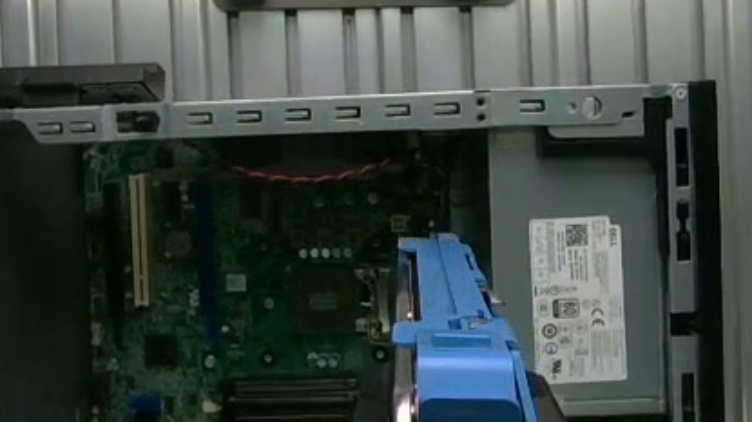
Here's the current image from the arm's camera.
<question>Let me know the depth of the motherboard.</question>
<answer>476 millimeters</answer>
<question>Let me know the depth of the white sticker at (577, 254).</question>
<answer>334 millimeters</answer>
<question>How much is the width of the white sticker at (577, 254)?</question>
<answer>42 millimeters</answer>
